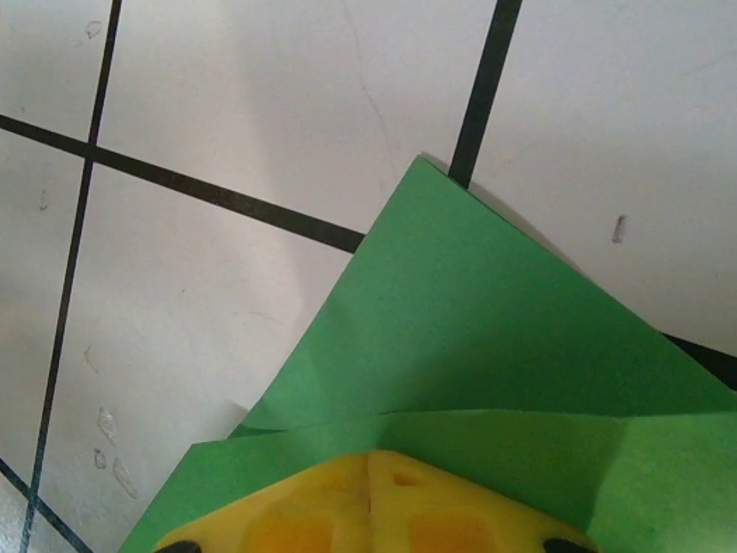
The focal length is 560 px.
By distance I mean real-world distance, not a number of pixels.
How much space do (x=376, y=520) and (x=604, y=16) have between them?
0.073 meters

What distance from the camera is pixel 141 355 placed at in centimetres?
12.9

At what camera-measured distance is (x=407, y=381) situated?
90mm

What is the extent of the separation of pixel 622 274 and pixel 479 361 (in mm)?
23

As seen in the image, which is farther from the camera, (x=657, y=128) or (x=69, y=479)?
(x=69, y=479)

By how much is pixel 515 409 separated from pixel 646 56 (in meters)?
0.051

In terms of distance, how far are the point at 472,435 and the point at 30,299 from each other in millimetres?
135

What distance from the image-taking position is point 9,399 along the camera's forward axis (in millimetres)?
163

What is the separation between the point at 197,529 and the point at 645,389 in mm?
59

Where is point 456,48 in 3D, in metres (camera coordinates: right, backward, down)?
(0.014, -0.087, -0.036)

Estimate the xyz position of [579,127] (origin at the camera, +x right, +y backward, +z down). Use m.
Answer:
(0.030, -0.078, -0.021)

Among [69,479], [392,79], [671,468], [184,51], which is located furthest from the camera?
[69,479]

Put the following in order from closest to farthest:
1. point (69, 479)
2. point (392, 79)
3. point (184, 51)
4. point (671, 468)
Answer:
point (671, 468) < point (392, 79) < point (184, 51) < point (69, 479)

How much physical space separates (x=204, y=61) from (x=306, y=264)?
0.052 meters

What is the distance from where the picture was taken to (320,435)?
0.098 meters

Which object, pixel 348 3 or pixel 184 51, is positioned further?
pixel 184 51

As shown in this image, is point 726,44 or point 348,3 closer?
point 726,44

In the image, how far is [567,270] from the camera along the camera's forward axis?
7.7 centimetres

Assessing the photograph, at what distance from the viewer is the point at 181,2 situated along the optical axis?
12.1cm

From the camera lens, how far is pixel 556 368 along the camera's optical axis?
0.078 m

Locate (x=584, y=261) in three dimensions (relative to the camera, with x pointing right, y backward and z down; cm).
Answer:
(3.0, -7.8, -0.2)

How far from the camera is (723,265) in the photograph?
0.069 meters

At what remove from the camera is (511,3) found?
0.083 metres
